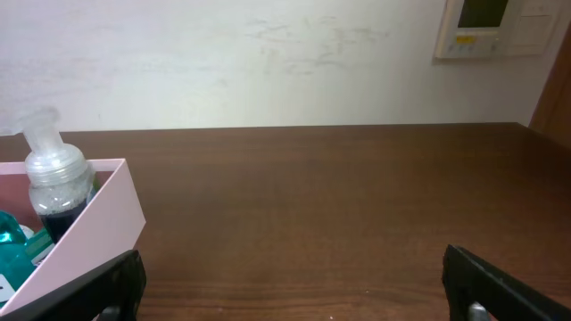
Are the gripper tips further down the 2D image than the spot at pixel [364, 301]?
No.

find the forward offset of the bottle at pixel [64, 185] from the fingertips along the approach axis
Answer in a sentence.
Moving straight along its axis, the tool tip reaches the level of the bottle at pixel [64, 185] after 14.9cm.

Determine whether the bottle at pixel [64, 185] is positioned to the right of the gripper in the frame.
no

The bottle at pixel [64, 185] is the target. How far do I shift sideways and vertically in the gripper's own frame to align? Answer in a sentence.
In the end effector's frame, pointing the fingers straight at the bottle at pixel [64, 185] calls for a shift of 19.5cm to the left and 5.6cm down.

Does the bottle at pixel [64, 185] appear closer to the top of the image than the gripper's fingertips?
Yes.

